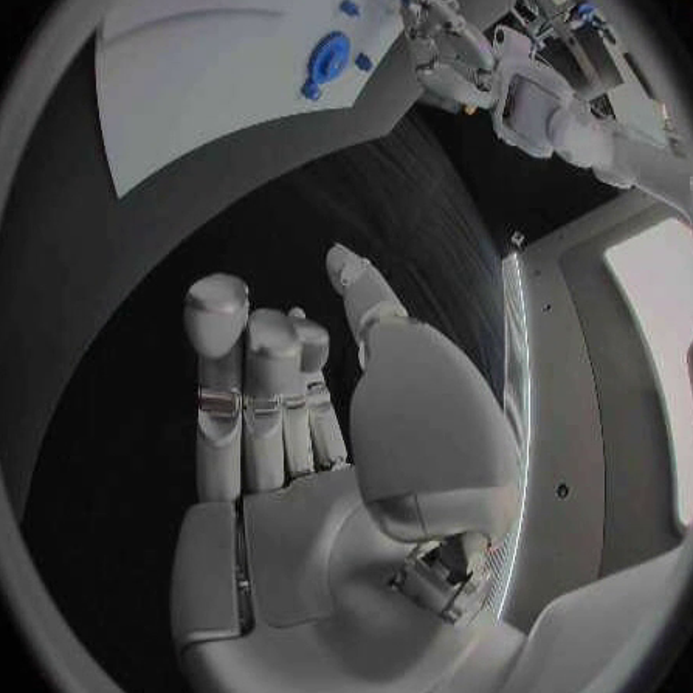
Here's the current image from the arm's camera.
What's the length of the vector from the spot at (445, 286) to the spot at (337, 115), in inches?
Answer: 43.1 inches
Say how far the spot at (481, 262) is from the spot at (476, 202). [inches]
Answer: 40.3 inches
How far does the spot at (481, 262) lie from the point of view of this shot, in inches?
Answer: 66.1 inches
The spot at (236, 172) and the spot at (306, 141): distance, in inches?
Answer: 6.0 inches
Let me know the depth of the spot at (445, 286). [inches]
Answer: 47.0 inches
